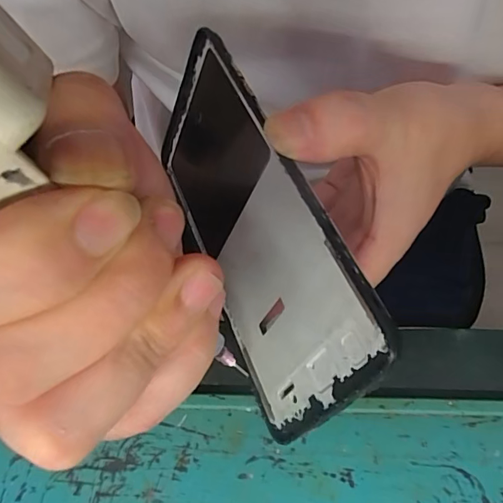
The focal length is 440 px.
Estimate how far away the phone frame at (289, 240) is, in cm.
17.2
